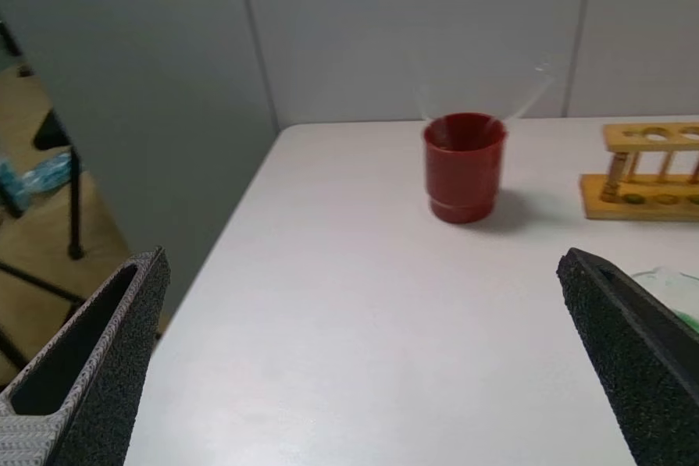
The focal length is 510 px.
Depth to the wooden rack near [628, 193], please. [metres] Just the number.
0.510
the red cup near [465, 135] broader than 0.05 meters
Yep.
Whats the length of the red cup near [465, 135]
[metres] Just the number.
0.115
